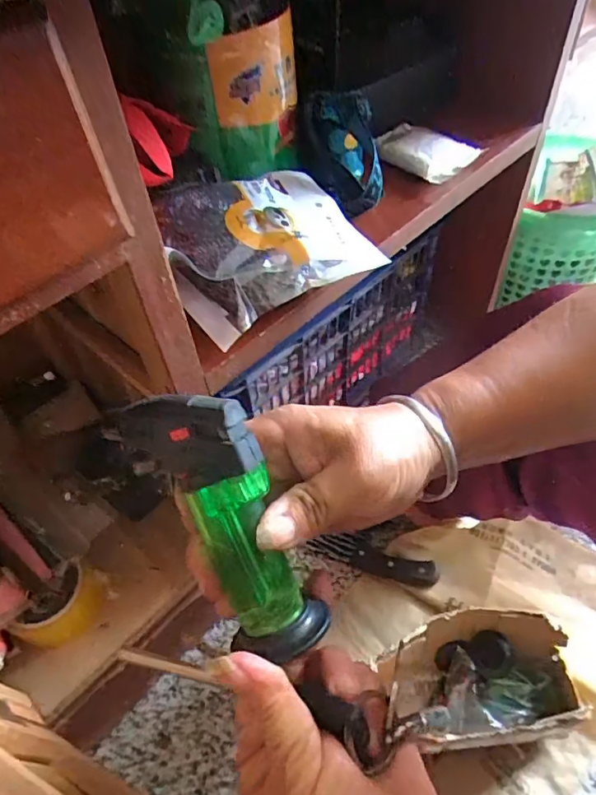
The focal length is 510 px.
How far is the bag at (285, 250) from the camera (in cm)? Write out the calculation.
Edges: (183, 306), (347, 218)
Real span ≈ 15.8 cm
Span in the image = sqrt((347 - 183)^2 + (306 - 218)^2) = 186 px
Depth = focal length * real span / span in the image = 510 * 15.8 / 186 = 43.3 cm
